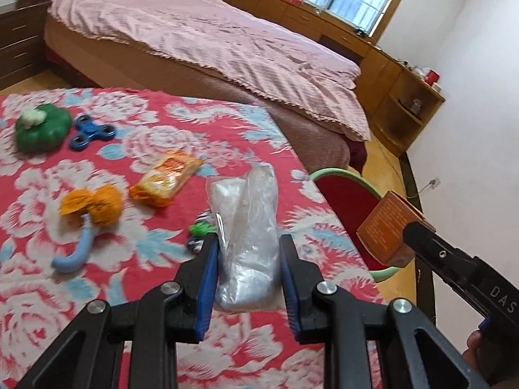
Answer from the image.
[request] Trading the positions of the green toy and the orange snack packet at (167, 178), which of them, the green toy or the orange snack packet at (167, 178), moves to the right?
[reply] the green toy
[request] If you faced the camera, which of your ears, right or left, would be nearer to the orange crumpled wad?
[reply] right
[request] If you cut the photo in half but wanted to keep the green toy, which half would you throw away, right or left?
[reply] right
